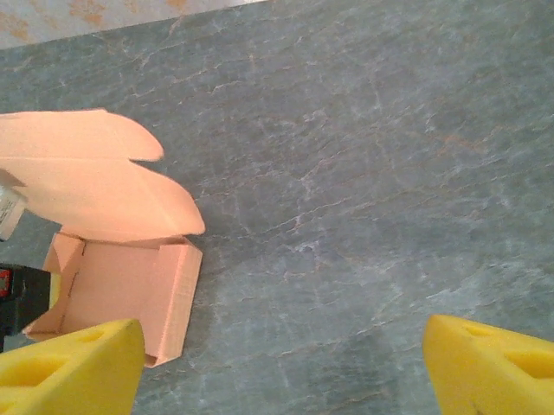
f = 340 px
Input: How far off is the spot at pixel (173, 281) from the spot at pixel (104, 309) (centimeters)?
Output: 10.2
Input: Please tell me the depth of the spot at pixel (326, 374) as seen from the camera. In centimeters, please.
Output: 28.7
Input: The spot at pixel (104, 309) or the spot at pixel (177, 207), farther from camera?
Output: spot at pixel (104, 309)
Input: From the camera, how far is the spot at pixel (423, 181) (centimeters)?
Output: 33.4
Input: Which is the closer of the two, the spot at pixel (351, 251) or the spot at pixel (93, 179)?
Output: spot at pixel (93, 179)
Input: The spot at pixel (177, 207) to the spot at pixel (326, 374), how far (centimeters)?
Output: 19.0
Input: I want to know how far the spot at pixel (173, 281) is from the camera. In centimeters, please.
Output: 30.3
